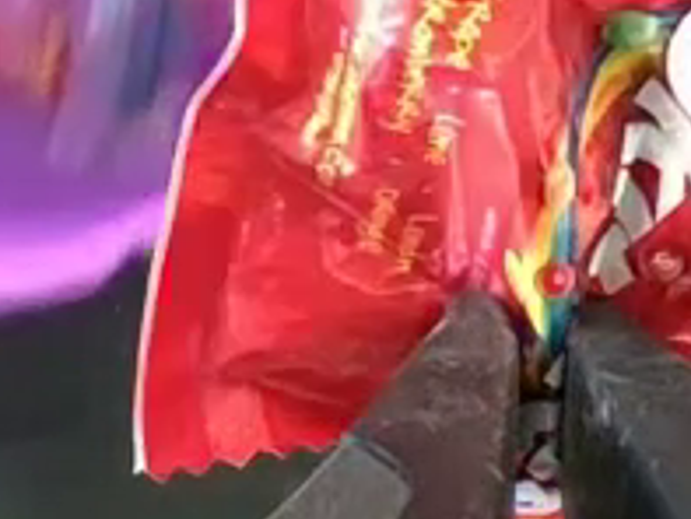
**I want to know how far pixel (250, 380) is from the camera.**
approx. 12.0 cm

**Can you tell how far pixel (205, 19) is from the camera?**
approx. 31.3 cm

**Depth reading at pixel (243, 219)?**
approx. 11.8 cm

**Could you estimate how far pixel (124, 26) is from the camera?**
approx. 31.2 cm

